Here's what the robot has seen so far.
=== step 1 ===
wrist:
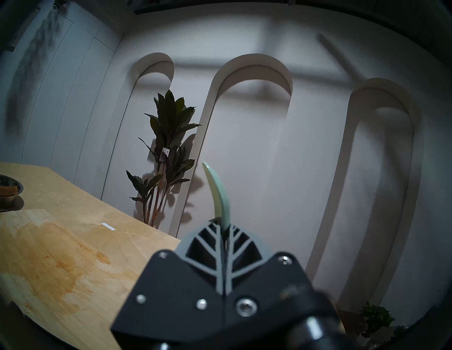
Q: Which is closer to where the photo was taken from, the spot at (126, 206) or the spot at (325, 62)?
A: the spot at (325, 62)
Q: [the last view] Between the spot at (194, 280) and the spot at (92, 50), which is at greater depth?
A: the spot at (92, 50)
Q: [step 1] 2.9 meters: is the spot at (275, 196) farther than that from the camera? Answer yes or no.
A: no
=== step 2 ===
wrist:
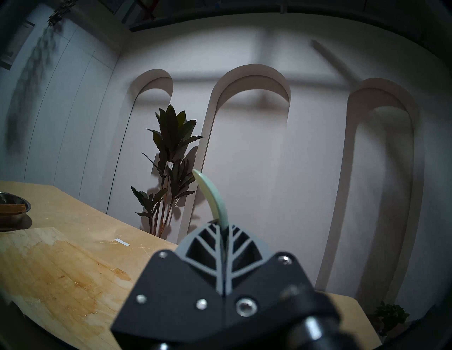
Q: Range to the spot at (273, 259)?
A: 0.07 meters
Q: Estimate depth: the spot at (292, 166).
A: 1.43 meters
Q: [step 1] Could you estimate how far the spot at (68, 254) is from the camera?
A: 0.22 meters
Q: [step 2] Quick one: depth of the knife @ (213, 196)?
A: 0.11 meters
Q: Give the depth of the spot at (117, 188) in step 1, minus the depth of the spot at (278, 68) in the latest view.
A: 0.58 meters
